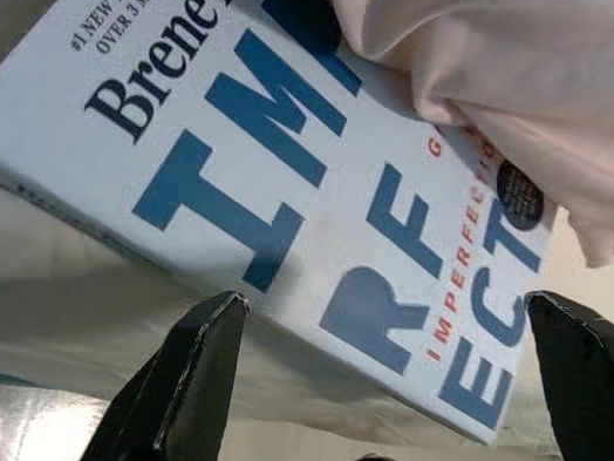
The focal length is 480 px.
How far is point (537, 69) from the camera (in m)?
0.150
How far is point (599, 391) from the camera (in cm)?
8.1
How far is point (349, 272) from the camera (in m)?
0.148
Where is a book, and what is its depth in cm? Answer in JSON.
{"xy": [197, 120], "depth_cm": 12.3}
